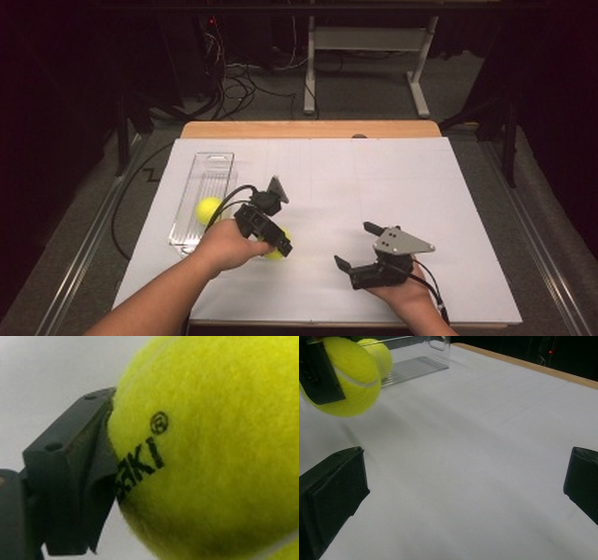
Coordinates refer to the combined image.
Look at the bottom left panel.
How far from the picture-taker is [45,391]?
15.5 cm

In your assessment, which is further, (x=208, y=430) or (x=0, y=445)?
(x=0, y=445)

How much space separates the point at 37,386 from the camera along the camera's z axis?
6.10 inches

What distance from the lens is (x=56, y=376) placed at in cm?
15.4

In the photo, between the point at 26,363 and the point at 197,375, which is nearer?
the point at 197,375

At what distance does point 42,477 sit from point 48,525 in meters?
0.011

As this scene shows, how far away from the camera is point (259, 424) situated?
0.172ft

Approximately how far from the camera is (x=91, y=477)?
79mm

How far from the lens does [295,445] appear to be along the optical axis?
0.052 meters

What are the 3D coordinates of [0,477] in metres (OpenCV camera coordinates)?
(-0.030, 0.006, 0.079)

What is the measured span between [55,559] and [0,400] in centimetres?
7.6

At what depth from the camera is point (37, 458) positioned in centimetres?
7.3

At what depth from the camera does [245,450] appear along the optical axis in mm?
53

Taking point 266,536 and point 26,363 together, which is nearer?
point 266,536

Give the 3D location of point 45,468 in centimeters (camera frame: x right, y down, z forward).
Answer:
(-2.0, 0.4, 7.4)

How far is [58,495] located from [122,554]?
111mm

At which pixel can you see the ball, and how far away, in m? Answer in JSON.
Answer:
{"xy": [247, 440], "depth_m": 0.053}
